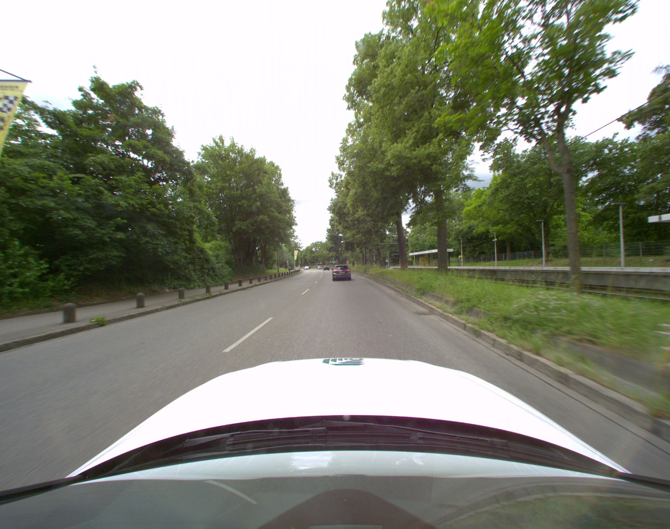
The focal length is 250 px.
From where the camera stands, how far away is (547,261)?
998 inches

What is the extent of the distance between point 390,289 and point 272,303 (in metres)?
6.95

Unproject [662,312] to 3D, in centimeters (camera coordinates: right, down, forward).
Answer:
(408, 62, 317)

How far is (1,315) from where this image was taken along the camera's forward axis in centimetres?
815

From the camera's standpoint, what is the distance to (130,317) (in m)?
8.45

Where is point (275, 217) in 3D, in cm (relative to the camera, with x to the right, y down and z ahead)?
(-703, -500, 2767)

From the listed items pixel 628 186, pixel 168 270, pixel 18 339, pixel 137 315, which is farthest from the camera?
pixel 628 186

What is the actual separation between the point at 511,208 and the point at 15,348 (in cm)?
3400

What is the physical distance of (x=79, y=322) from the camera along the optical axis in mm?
7258

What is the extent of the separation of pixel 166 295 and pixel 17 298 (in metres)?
5.55

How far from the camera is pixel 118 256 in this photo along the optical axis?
11992 mm

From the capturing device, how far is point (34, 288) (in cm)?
946

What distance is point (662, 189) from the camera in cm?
1671

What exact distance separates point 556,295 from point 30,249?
16.3 m

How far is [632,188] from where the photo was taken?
20.0 metres

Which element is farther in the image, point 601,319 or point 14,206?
point 14,206

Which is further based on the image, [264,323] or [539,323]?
[264,323]

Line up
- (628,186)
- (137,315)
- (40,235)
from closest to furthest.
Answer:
(137,315)
(40,235)
(628,186)

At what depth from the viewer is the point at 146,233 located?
13868 millimetres

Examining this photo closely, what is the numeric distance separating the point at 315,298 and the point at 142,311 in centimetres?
660

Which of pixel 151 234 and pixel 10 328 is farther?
pixel 151 234

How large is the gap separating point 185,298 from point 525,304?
13545mm

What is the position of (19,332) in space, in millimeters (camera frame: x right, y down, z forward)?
(-7976, 1720, 6248)
